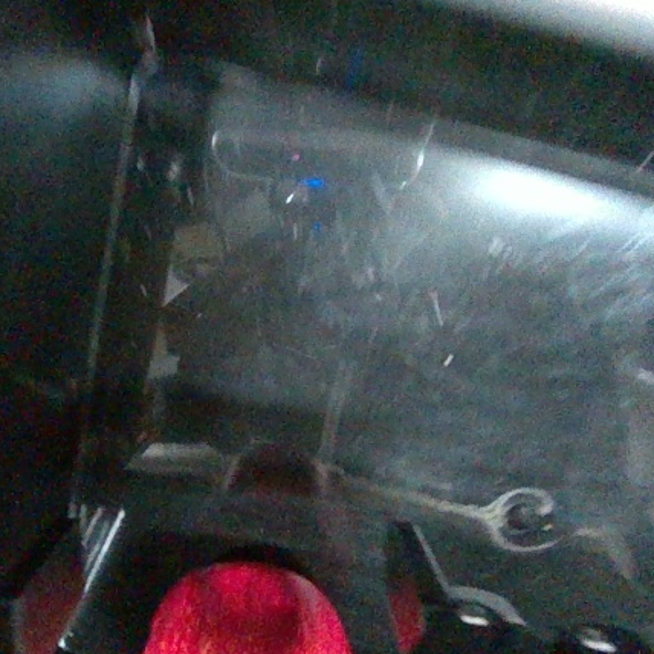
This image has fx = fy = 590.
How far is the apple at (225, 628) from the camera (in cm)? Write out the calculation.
True size ~ 6.0 cm
Endpoints: (150, 628), (344, 628)
Size in the image = 344 - 150 = 194 px
Depth = focal length * true size / size in the image = 590 * 6.0 / 194 = 18.2 cm
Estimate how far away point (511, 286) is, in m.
0.172
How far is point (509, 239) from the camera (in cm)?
16.8
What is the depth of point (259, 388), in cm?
19.1
